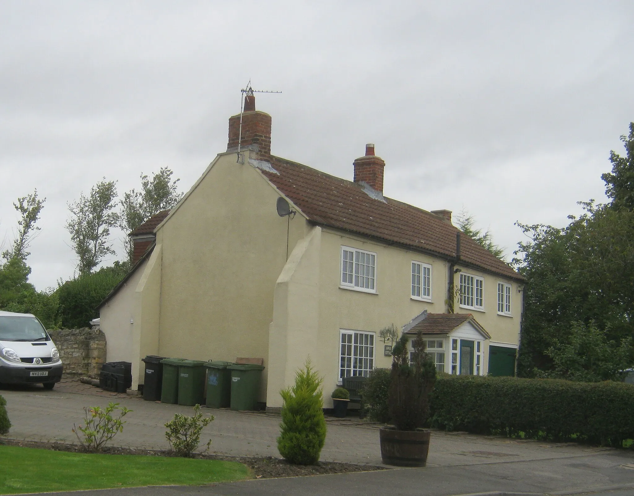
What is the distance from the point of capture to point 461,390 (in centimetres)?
1783

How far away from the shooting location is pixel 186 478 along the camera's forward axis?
8.98 m

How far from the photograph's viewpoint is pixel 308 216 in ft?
66.0

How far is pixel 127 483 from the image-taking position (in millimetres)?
8344

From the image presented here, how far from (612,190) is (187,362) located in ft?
79.8

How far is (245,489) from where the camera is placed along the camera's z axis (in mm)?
8711

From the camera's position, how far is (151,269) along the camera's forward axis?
23.4m

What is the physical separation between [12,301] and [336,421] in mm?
23370

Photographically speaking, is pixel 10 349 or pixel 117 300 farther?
pixel 117 300

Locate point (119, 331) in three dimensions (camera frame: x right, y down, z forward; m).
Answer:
(-6.99, 2.94, 26.19)

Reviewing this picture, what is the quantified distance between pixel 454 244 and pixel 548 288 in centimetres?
557

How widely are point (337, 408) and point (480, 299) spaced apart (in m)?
9.60

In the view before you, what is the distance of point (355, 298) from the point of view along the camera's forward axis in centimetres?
2161

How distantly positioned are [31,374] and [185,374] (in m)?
4.18

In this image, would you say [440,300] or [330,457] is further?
[440,300]

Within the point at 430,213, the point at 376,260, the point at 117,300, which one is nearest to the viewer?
the point at 376,260

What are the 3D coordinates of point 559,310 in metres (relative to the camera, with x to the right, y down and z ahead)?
(10.08, 2.59, 30.73)

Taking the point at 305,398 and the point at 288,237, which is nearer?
the point at 305,398

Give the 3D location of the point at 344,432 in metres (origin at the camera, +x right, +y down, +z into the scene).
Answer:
(0.61, 4.08, 16.34)

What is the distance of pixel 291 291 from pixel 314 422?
889 cm

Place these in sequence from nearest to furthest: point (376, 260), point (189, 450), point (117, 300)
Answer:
1. point (189, 450)
2. point (376, 260)
3. point (117, 300)

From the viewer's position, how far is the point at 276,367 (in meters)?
19.2

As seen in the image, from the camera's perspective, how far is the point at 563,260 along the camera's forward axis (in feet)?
103
